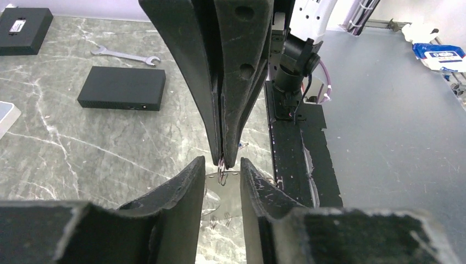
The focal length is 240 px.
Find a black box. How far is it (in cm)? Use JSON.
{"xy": [118, 88], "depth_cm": 49.2}
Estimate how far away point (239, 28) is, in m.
0.10
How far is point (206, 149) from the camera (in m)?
0.46
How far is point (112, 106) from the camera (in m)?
0.49
